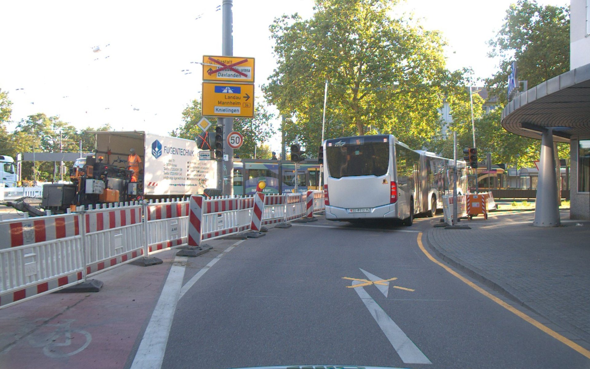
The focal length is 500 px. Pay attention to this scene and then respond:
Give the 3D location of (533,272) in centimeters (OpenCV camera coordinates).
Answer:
(387, 144, 822)

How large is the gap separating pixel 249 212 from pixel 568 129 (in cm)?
1135

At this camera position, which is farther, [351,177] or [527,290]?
[351,177]

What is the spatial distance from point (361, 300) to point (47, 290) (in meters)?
3.95

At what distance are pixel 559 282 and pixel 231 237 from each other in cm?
798

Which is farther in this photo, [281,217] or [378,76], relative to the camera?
[378,76]

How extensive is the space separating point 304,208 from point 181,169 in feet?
21.9

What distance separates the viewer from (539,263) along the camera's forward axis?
906 cm

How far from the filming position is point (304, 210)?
797 inches

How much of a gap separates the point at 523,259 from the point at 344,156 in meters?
7.60

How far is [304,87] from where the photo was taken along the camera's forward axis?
2963 cm

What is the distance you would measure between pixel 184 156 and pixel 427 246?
14176mm

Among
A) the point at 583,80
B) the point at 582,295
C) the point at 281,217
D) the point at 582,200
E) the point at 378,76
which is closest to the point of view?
the point at 582,295

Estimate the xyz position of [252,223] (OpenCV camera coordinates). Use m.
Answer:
(-1.32, 1.13, 13.90)

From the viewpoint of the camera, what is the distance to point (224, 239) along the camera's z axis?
1294 cm

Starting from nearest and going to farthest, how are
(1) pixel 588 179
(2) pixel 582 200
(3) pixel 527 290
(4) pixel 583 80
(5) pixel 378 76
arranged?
(3) pixel 527 290 → (4) pixel 583 80 → (1) pixel 588 179 → (2) pixel 582 200 → (5) pixel 378 76

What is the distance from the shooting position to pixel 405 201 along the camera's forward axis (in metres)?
15.7

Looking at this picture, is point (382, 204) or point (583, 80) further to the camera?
point (382, 204)

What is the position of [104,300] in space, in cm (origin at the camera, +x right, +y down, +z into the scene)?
(-242, 141, 615)

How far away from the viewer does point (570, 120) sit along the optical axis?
47.4 feet

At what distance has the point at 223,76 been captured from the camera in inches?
709

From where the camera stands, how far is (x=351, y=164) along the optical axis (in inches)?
639

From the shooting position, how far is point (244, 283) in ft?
24.8
